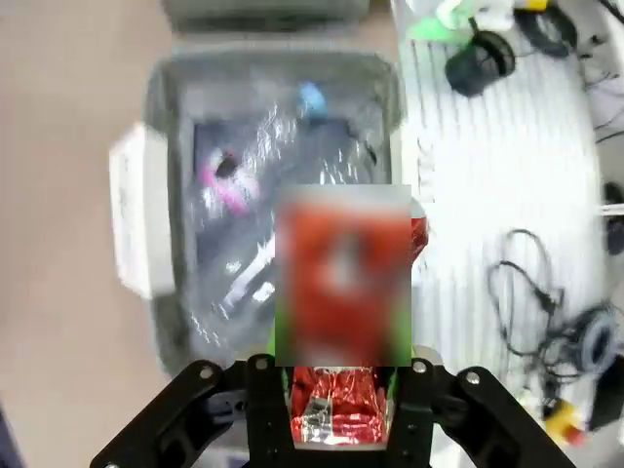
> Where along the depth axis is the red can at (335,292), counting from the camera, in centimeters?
11.4
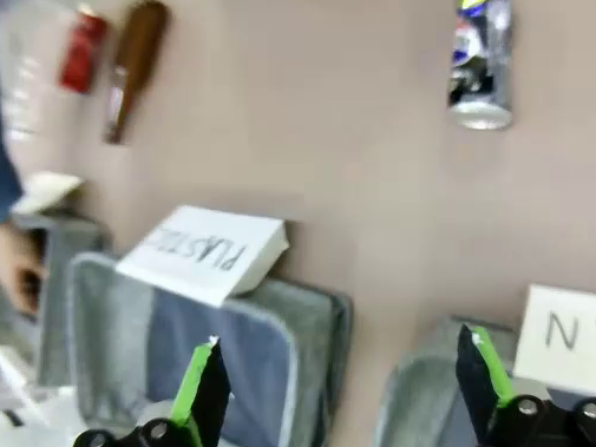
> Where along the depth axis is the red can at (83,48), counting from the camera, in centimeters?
46.6
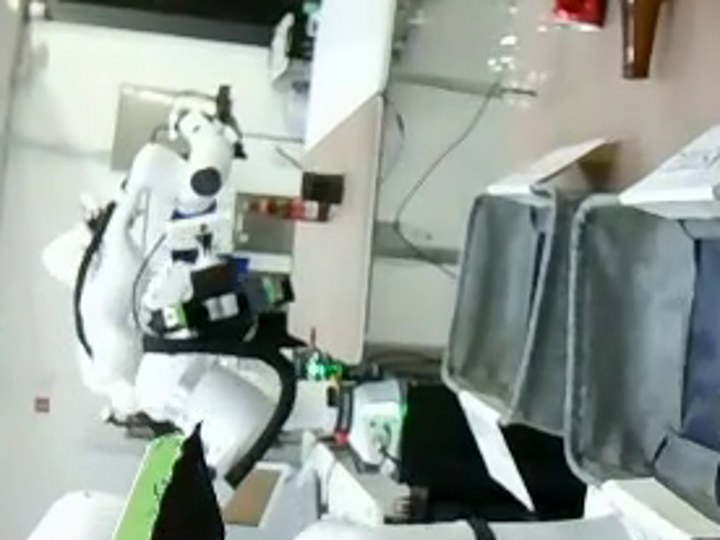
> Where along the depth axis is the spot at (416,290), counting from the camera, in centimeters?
228.0
